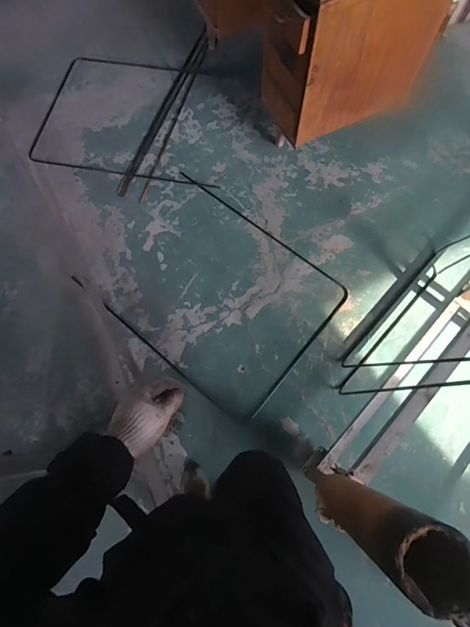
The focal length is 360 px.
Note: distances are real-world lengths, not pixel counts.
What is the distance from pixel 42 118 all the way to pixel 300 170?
140.9cm

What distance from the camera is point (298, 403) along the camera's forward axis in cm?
140.9

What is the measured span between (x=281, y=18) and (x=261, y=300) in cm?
104.9

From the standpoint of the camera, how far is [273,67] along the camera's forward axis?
5.024 feet

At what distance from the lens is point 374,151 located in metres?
1.846

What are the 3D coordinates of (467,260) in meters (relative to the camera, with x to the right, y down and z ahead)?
(1.047, -0.240, 1.597)

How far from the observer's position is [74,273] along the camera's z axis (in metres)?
1.613

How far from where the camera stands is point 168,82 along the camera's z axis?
2024 mm

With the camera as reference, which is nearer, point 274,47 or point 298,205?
point 274,47

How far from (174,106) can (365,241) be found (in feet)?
4.173

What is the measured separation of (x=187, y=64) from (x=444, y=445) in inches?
92.63

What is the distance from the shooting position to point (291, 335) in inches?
58.88

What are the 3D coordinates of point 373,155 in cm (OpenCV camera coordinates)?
(71.8, -82.0, 184.0)

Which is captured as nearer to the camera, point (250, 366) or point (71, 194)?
point (250, 366)

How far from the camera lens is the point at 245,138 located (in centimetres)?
189.5

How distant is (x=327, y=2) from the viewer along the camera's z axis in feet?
3.683

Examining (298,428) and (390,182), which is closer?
(298,428)

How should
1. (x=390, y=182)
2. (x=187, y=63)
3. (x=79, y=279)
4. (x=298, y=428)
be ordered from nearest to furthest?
(x=298, y=428), (x=79, y=279), (x=390, y=182), (x=187, y=63)

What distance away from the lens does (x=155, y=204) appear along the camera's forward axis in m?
1.737

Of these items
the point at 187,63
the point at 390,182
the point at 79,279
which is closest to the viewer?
the point at 79,279

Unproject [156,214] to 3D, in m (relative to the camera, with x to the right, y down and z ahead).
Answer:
(-0.381, -0.477, 1.719)

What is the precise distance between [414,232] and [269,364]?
0.944 metres

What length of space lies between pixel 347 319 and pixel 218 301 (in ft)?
1.862
